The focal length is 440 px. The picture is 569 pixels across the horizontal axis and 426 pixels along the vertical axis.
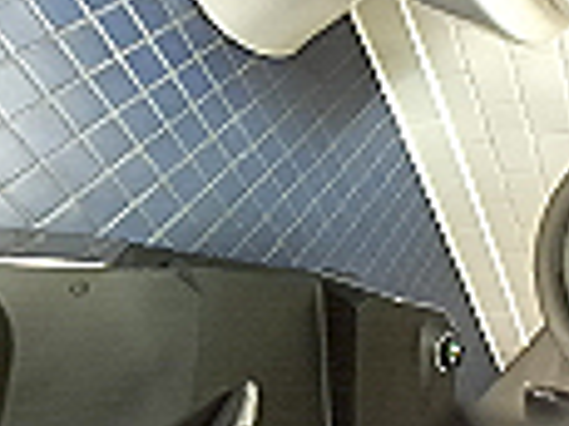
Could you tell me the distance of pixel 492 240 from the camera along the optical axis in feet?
3.458

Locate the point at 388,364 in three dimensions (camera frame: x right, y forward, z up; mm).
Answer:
(127, 531, -185)

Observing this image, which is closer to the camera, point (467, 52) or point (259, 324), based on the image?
point (259, 324)

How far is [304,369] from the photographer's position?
0.480m

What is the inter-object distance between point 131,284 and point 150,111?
369 mm

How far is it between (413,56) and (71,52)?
0.619 metres

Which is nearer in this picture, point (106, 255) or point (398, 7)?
point (106, 255)

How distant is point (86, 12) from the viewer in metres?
0.580

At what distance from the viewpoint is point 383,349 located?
0.527 metres

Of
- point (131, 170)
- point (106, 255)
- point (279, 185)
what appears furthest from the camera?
point (279, 185)

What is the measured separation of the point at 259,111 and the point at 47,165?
32.2cm

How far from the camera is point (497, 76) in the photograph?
2.686 ft

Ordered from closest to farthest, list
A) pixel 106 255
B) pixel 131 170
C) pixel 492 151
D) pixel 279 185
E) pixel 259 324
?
pixel 106 255 → pixel 259 324 → pixel 131 170 → pixel 279 185 → pixel 492 151

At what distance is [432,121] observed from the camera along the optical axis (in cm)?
94.7

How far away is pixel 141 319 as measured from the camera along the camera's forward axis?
12.85 inches

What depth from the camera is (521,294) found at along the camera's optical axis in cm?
110.4

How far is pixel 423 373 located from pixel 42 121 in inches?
22.80

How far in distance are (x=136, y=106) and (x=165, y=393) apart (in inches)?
16.37

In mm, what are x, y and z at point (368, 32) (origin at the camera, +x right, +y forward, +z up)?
(171, 907, 367)

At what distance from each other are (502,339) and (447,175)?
57.5 cm

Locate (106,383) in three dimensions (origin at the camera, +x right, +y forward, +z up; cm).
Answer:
(-12.1, 30.5, -11.7)

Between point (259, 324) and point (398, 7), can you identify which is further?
point (398, 7)

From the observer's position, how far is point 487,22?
45.1cm
